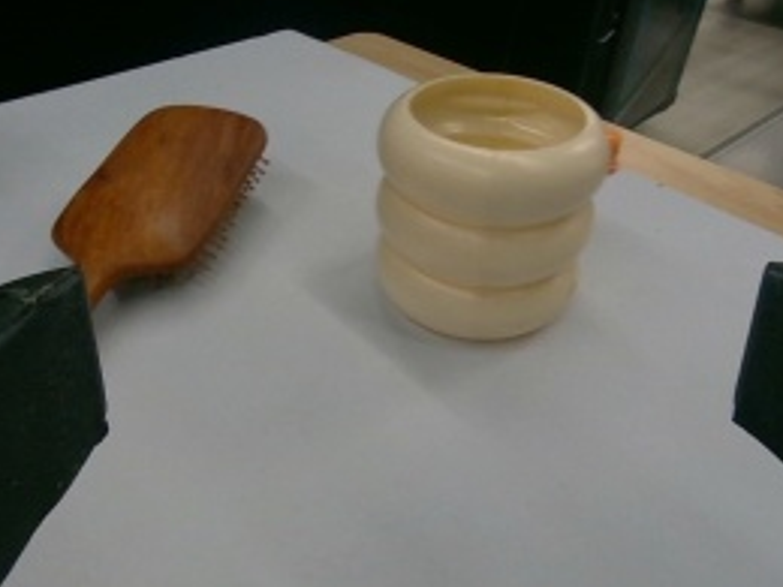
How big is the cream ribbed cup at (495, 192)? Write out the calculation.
Real size ≈ 12.9 cm
Endpoints: (489, 339), (501, 75)
Apparent size = sqrt((501 - 489)^2 + (339 - 75)^2) = 264 px
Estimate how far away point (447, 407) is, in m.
0.287
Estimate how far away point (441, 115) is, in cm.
31.8
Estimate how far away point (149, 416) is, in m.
0.279
